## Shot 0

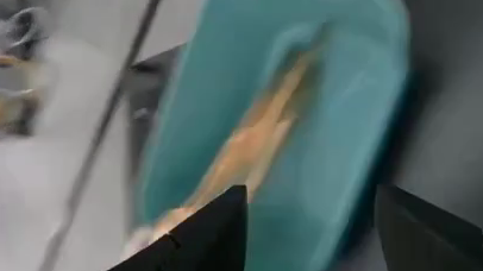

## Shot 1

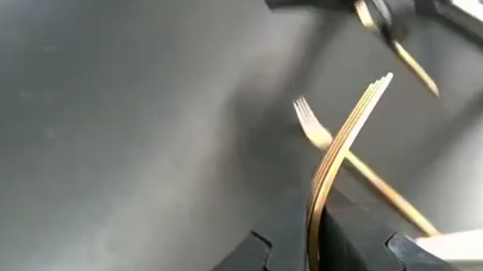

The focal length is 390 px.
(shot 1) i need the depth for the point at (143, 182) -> 11.5 inches.
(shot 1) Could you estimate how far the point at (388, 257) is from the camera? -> 2.5 inches.
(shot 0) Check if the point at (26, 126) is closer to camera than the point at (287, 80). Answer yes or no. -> No.
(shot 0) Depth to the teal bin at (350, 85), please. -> 11.0 inches.
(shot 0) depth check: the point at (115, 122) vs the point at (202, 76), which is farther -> The point at (115, 122).
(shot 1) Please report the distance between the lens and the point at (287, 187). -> 13.0 inches.
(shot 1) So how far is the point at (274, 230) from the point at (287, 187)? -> 10.2 inches.
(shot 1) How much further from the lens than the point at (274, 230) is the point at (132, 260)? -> 7.1 inches.
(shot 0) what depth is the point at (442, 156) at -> 9.4 inches.
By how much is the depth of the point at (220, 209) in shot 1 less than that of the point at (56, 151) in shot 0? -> 68.7 inches.
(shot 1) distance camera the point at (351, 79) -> 18.2 inches.
